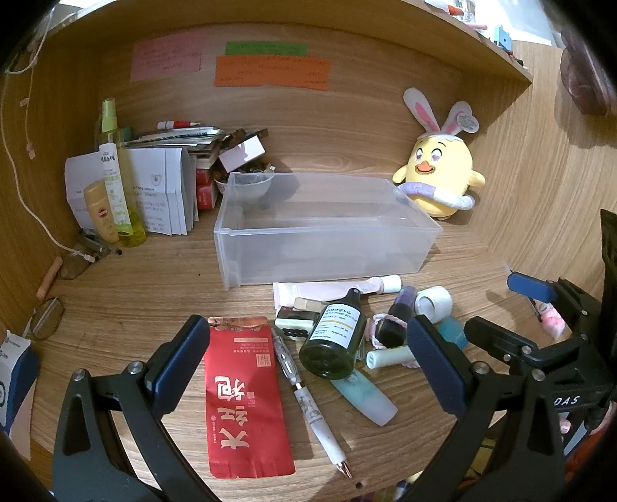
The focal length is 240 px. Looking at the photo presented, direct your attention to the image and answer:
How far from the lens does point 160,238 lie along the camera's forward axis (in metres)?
0.31

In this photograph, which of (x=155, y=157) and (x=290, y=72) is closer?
(x=155, y=157)

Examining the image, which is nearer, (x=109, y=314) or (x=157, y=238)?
(x=109, y=314)

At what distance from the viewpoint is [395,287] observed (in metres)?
0.26

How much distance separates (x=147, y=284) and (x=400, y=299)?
29.1 centimetres

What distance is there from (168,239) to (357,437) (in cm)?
33.9

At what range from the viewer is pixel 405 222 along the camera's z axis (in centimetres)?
33.1

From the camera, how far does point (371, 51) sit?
0.33 metres

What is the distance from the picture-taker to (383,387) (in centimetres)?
17.2

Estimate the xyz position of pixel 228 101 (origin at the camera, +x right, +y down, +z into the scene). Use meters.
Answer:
(-0.146, -0.270, 0.354)

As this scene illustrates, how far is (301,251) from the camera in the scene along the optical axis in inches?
9.36

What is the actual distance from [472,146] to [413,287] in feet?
1.26

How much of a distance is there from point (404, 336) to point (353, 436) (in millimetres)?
101

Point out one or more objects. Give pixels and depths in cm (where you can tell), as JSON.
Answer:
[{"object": "yellow chick plush", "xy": [440, 174], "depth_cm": 37.4}, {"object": "clear plastic bin", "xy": [328, 228]}, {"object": "dark green pump bottle", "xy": [336, 340], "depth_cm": 15.2}, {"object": "red packet", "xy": [245, 402], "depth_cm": 13.5}, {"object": "white pen", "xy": [312, 406], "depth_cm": 14.9}]

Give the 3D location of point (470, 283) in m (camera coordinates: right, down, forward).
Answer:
(0.243, 0.051, 0.291)

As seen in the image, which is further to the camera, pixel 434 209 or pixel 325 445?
pixel 434 209

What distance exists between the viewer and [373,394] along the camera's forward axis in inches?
6.10

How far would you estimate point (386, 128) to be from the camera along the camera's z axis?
1.453 feet
